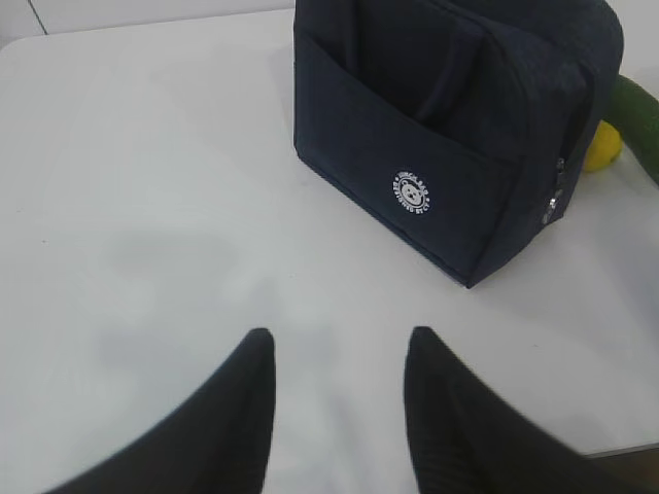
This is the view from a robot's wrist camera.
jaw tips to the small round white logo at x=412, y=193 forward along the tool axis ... 258 mm
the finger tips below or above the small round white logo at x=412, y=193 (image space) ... below
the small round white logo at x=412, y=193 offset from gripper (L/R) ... right: 56 mm
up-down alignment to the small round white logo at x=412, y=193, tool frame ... down: 33 mm
